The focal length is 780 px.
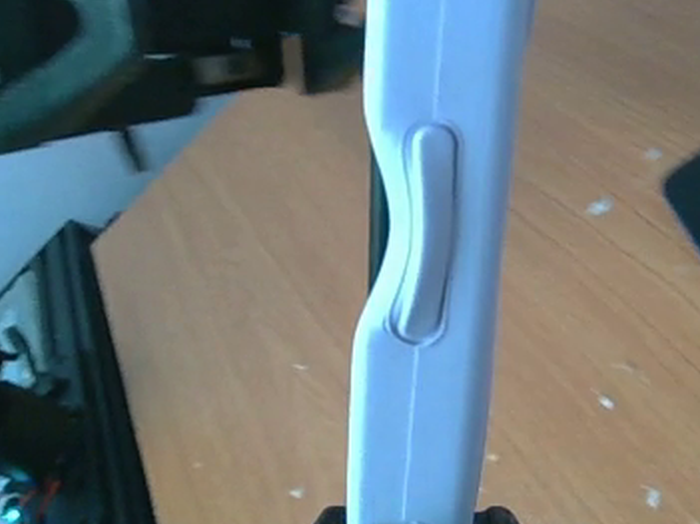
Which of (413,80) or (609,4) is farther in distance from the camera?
(609,4)

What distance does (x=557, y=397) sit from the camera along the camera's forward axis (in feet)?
1.17

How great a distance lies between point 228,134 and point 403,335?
26.26 inches

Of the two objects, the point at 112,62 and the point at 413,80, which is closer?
the point at 413,80

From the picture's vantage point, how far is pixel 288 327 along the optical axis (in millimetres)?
512

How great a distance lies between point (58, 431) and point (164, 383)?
81mm

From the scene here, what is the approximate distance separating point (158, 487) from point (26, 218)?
416 mm

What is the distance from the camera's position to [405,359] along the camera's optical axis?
0.218 feet

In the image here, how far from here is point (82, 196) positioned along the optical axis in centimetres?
82.6

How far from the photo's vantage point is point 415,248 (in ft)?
0.20

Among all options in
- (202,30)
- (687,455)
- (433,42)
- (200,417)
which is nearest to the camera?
(433,42)

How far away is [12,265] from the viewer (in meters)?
0.84

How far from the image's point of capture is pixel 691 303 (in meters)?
0.34

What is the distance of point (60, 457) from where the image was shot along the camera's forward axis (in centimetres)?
56.8

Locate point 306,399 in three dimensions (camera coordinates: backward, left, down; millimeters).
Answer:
(-465, 25, 82)

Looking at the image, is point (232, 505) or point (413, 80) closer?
point (413, 80)

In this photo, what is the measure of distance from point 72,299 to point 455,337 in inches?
28.02

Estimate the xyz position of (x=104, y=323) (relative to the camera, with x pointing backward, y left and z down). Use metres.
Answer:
(-0.690, 0.211, 0.054)

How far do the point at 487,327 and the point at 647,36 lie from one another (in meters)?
0.43

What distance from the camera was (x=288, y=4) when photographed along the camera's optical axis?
10.09 inches

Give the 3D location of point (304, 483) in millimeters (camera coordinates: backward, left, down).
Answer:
(-432, 25, 122)

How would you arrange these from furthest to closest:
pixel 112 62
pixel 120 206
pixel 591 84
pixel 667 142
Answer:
pixel 120 206 → pixel 591 84 → pixel 667 142 → pixel 112 62

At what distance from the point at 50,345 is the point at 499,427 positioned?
0.47 meters
